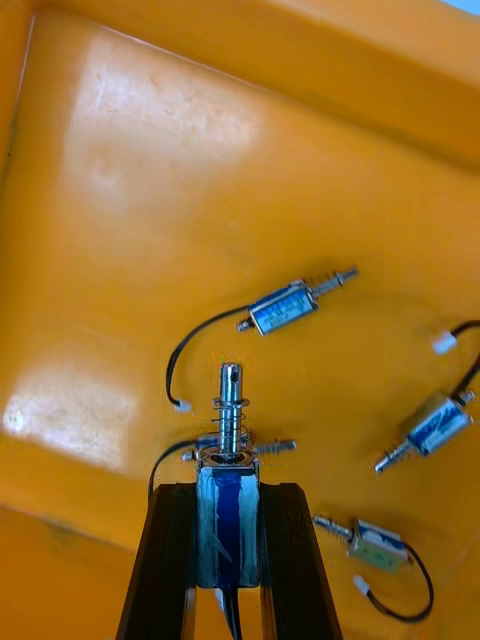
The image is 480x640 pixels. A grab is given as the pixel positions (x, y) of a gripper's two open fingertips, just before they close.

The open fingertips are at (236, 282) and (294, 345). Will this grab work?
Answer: Yes

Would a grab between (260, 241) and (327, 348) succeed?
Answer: Yes

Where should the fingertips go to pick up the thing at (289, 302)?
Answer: [[287, 259], [319, 326]]

